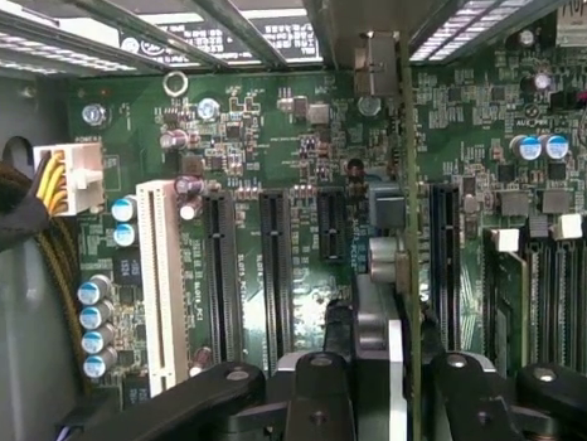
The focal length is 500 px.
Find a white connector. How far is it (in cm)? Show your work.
Pixel: (81, 158)
Edge pixels: (67, 144), (72, 214)
Size in the image = √((72 - 67)² + (214 - 144)²) = 70 px
Physical size ≈ 2.3 cm
Distance from the camera = focal length × physical size / size in the image = 500 × 2.3 / 70 = 16.4 cm
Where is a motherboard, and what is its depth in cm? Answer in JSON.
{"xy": [585, 228], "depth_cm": 16.8}
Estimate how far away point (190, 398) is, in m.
0.089
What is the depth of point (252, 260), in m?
0.183
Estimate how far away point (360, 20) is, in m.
0.105
